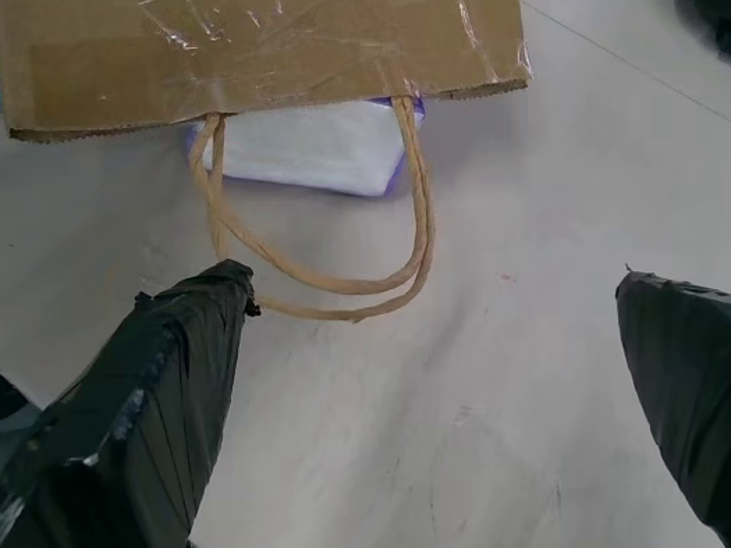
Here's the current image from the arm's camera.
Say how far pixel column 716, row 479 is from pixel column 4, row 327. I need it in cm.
About 20.8 centimetres.
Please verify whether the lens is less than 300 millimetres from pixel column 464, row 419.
Yes.
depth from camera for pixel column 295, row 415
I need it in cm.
About 18.2 centimetres.
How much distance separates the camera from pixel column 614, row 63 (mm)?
About 333 millimetres.
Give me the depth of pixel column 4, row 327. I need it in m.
About 0.191 metres.
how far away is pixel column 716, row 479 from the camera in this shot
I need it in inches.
About 2.8 inches.
